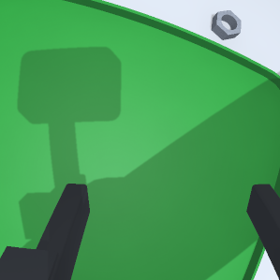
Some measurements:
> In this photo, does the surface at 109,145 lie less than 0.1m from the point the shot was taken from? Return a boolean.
False
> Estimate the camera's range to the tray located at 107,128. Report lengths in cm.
The depth is 16.3cm.
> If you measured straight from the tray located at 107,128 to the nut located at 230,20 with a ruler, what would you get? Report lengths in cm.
12.1cm or so.
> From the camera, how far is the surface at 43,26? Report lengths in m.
Maybe 0.161m.
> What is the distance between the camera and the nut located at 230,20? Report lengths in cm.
18.0cm from the camera.
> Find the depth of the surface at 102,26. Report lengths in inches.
It's about 6.6in away.
